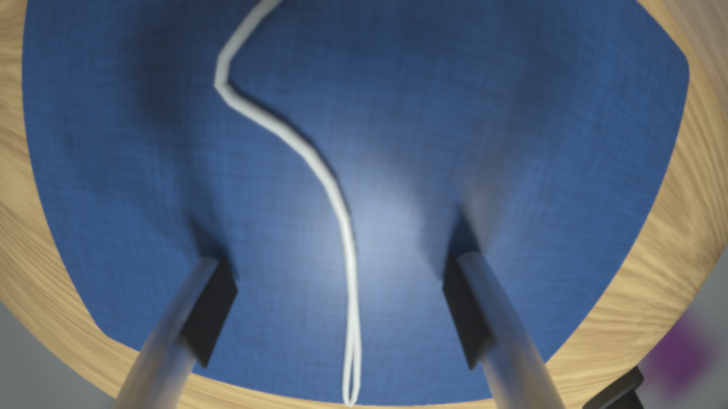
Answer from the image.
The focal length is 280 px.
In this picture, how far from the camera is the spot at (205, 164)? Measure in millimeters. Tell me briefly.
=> The depth of the spot at (205, 164) is 64 mm.
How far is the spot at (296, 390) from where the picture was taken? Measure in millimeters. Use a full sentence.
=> As far as I can tell, the spot at (296, 390) is 117 mm from the camera.
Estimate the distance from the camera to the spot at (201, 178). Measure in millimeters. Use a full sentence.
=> Along the camera's viewing axis, the spot at (201, 178) is 65 mm out.
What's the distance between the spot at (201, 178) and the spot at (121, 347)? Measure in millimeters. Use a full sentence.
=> The spot at (201, 178) and the spot at (121, 347) are 162 mm apart.
